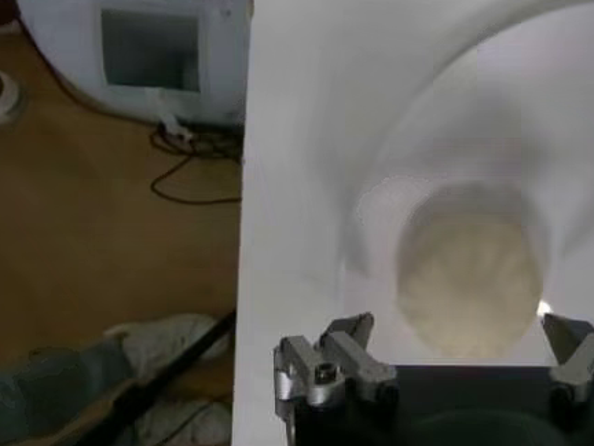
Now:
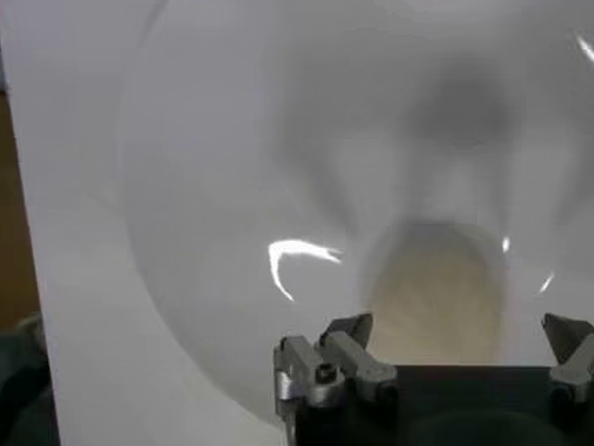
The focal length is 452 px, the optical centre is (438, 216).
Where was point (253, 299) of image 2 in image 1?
hidden
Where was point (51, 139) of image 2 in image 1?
[273, 209]
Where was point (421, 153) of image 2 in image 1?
out of view
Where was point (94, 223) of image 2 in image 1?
[295, 291]
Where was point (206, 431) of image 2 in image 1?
out of view
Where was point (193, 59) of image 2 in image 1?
[423, 153]
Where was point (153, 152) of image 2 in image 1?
[373, 234]
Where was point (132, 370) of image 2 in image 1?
hidden
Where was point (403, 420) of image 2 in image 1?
on the gripper
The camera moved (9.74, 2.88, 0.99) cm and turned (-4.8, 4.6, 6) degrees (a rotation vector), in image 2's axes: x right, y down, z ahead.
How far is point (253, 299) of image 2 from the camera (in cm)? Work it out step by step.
In image 1: hidden, so can't triangulate
Depth ≈ 27.2 cm
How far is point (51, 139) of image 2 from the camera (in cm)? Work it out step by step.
In image 1: (273, 209)
Lens distortion: small
Corrected for the turn = (273, 209) rotated by (4.8, -4.6, -6) degrees = (228, 190)
Parallax in x = 228 - 51 = 177 px
Pixels from centre = 228 - 438 = -210 px
Depth = (focal length * move right - pixels from centre * move ahead) / parallax = (452 * 9.74 - (-210) * 0.99) / 177 = (4402.48 - (-207.9)) / 177 = 4610.38 / 177 = 26.0 cm
